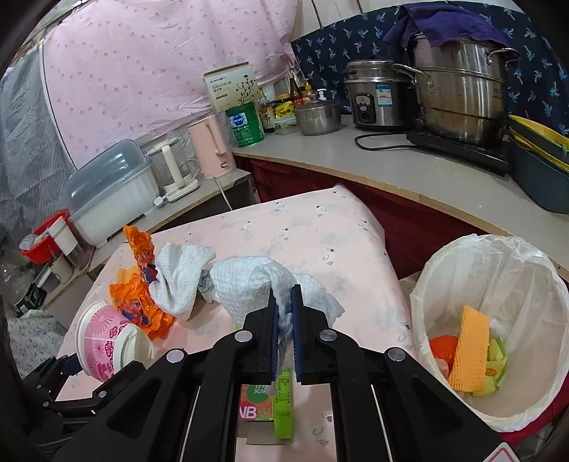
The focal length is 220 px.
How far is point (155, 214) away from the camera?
0.702 metres

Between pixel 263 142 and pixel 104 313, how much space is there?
2.792 ft

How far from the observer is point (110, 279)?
1.341 ft

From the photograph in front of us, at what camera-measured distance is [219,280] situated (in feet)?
0.422

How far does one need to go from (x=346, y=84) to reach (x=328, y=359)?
82.8 cm

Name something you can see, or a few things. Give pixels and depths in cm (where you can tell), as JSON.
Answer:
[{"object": "white paper towel", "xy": [263, 284], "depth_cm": 12.4}, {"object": "white-lined trash bin", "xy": [491, 284]}]

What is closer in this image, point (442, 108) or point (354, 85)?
point (442, 108)

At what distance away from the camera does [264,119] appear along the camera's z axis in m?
0.963

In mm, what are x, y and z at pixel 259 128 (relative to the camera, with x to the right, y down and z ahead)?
(-116, -476, 859)

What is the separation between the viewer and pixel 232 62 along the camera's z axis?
825mm

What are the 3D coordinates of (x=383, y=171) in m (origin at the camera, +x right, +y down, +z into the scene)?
(0.195, -0.136, 0.399)

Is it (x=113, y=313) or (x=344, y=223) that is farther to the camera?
(x=344, y=223)

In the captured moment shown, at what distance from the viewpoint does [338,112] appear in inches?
27.74

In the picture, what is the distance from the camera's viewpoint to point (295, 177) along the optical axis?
27.64 inches

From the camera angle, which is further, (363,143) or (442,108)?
(363,143)

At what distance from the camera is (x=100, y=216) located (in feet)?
1.929

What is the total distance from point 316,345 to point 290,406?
0.126 meters

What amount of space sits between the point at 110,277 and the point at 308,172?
60.8 cm
